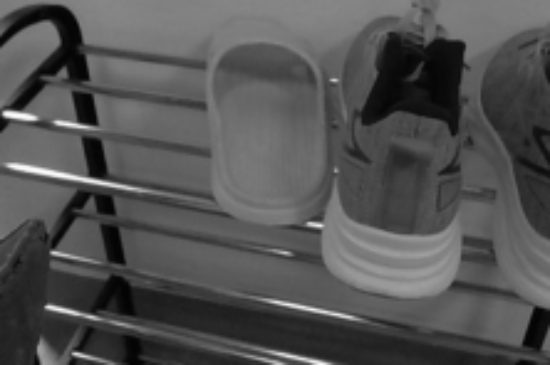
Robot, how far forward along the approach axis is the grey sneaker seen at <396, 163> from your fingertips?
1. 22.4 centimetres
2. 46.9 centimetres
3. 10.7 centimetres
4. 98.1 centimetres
1
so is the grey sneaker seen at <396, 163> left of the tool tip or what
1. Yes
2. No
2
